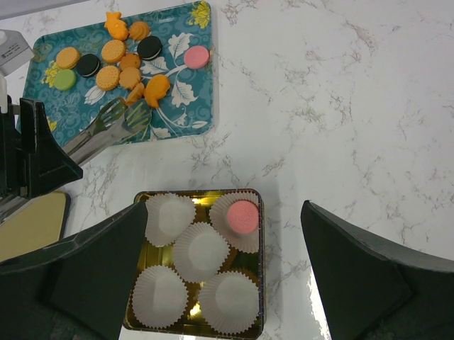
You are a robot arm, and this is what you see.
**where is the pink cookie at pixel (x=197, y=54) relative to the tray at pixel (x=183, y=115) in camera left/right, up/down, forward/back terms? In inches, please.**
right 0.8 / up 4.2 / forward 0.8

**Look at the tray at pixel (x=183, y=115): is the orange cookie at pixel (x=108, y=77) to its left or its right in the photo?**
left

